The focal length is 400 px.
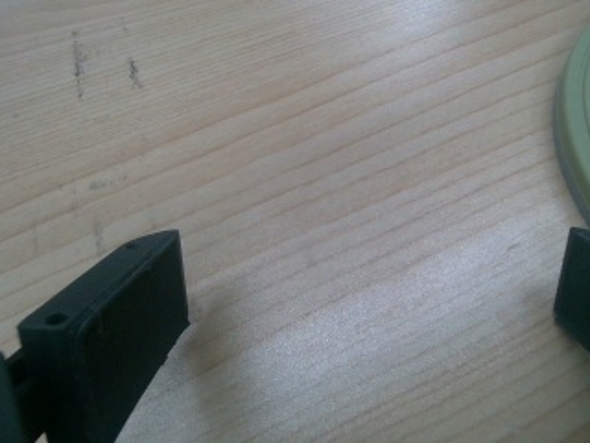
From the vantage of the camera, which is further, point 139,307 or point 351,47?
point 351,47

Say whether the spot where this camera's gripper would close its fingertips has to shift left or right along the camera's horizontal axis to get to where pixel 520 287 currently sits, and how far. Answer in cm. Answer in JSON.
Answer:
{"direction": "right", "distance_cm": 4.1}

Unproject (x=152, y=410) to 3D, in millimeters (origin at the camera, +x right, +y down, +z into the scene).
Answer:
(-35, 47, 101)

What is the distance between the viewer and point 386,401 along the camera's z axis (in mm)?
94

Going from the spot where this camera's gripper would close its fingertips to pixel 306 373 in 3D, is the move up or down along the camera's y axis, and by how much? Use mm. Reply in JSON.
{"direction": "down", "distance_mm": 30}

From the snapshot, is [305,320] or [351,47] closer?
[305,320]

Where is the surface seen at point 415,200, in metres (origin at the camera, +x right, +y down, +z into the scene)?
(0.036, -0.006, 0.117)

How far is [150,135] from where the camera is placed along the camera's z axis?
0.468 ft

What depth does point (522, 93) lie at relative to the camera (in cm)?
12.9

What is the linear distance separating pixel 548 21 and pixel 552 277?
104mm

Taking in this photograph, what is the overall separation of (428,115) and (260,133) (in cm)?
5.6

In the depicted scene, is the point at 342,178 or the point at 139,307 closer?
the point at 139,307

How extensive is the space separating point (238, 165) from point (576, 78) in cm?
10.9

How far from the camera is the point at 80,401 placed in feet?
0.20

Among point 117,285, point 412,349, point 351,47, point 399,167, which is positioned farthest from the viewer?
point 351,47

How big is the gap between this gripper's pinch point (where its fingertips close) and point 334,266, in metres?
0.009

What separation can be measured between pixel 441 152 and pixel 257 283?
0.228 ft

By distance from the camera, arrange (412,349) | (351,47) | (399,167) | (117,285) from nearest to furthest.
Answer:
(117,285), (412,349), (399,167), (351,47)

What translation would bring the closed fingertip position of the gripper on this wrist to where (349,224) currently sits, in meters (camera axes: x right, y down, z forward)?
(-0.003, -0.007, 0.004)

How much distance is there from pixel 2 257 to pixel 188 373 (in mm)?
72

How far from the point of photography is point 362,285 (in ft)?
0.35

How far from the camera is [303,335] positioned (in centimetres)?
10.4

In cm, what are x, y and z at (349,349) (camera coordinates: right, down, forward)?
(1.4, 3.2, 10.1)

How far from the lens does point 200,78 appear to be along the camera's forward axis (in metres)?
0.15

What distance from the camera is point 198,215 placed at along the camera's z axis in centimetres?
12.5

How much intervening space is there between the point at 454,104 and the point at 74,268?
13.0 cm

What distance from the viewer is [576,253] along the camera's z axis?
0.244ft
